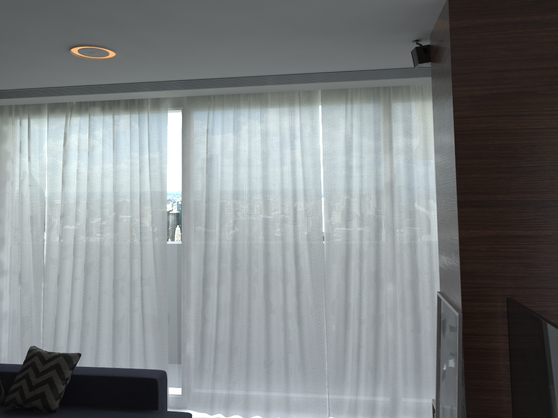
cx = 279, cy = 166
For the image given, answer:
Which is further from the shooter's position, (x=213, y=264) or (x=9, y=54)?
(x=213, y=264)

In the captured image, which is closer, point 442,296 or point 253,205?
point 442,296

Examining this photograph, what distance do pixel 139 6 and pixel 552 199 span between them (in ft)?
6.37

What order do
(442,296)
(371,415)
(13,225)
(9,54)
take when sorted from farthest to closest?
(13,225)
(371,415)
(9,54)
(442,296)

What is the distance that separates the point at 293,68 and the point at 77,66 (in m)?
1.37

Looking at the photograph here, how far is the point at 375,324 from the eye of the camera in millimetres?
3616

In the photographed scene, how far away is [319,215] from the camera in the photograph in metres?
3.76

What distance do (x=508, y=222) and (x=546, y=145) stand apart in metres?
0.36

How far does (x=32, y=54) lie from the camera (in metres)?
2.80

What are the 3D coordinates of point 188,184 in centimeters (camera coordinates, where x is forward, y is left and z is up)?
(394, 74, -15)

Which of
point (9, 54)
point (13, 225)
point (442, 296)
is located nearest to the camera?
point (442, 296)

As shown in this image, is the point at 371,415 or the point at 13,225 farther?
the point at 13,225

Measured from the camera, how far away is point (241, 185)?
153 inches

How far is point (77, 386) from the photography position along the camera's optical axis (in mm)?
3329

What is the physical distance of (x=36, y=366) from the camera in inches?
130

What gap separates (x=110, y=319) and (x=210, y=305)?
903 millimetres

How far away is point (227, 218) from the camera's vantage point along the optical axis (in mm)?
3914

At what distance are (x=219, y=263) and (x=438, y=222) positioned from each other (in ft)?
6.42

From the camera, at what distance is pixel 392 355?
360 centimetres

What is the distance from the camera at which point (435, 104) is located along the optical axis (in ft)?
8.04

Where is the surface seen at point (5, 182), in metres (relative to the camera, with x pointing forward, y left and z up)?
(4.26, 2.42, -0.14)

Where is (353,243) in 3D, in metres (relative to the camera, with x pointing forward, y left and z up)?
(3.74, -0.58, -0.60)

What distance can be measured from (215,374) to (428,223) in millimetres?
2029
